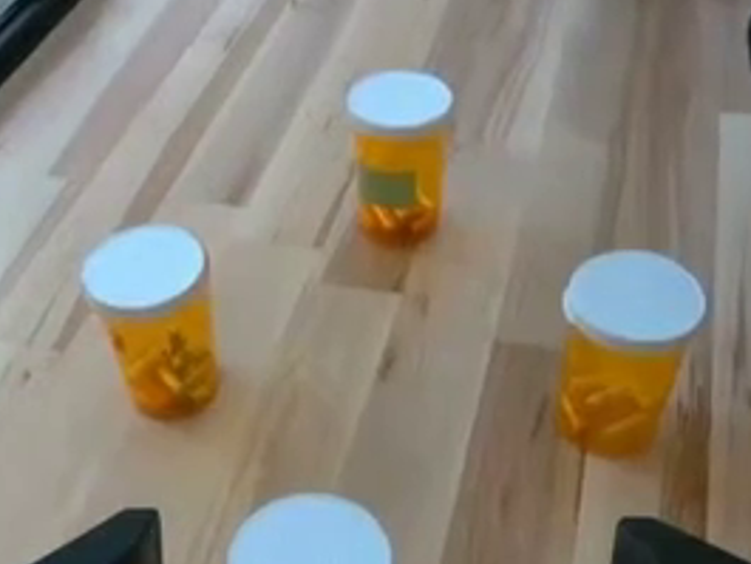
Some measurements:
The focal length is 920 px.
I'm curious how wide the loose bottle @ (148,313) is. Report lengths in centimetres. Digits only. 3.9
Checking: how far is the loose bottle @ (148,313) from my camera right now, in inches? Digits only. 12.6
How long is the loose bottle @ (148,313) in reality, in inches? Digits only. 2.9
